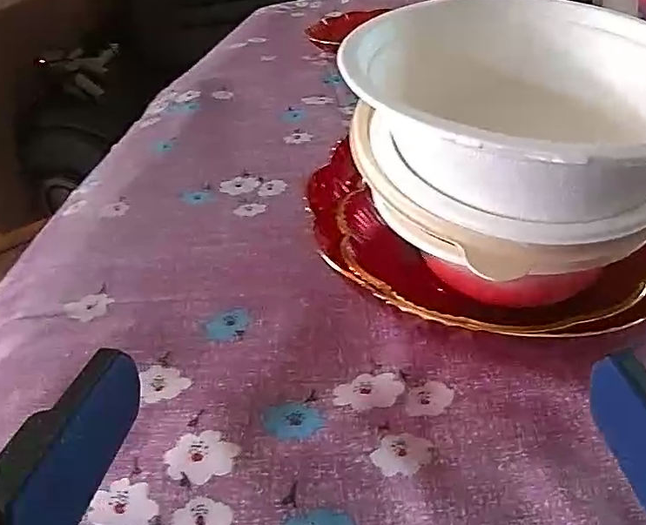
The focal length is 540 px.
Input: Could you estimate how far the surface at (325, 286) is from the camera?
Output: 26.4cm
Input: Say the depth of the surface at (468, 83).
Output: 23.5cm
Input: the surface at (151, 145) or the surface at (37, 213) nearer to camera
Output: The surface at (151, 145)
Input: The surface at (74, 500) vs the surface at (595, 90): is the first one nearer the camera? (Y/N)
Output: Y
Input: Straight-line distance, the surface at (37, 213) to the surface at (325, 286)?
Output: 143.4cm
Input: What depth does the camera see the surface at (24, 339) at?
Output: 24.5cm
